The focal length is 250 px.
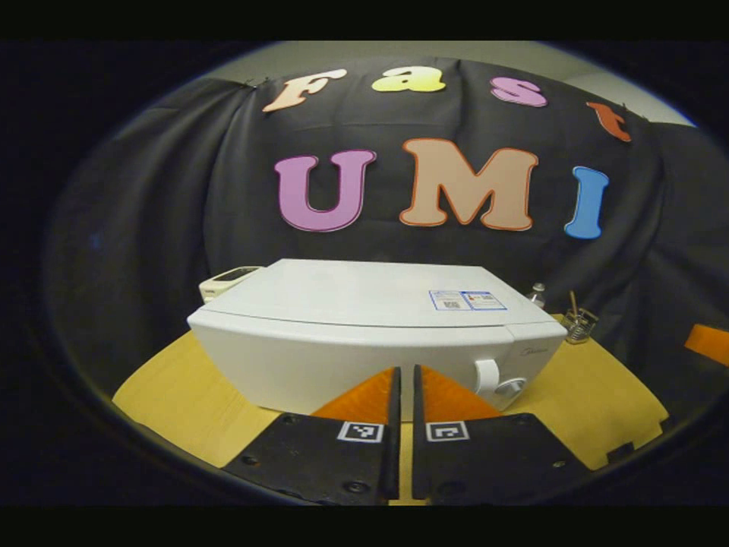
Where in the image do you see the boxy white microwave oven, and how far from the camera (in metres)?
[378,334], 0.197 metres

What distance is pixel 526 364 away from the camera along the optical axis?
195 mm

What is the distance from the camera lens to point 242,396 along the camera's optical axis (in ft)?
1.137

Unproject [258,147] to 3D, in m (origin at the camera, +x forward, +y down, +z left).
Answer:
(0.674, -0.481, 0.386)

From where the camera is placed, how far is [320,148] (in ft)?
2.033

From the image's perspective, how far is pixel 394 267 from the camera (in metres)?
0.386

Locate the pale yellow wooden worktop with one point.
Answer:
(181, 387)

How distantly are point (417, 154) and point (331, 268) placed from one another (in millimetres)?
427

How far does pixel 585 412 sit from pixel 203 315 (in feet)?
1.962

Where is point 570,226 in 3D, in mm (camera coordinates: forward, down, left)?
(479, -155, -559)

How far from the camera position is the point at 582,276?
0.481 metres

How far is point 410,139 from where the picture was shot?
549mm

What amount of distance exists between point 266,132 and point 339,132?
0.935ft

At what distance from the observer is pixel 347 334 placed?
0.197m

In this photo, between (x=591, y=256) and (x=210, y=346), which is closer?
(x=210, y=346)

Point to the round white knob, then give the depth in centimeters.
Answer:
[488, 378], 18.0 centimeters

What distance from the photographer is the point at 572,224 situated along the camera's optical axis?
47.6cm

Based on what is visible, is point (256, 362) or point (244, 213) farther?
point (244, 213)

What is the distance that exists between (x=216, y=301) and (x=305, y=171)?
0.548m

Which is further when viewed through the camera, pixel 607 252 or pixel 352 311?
pixel 607 252
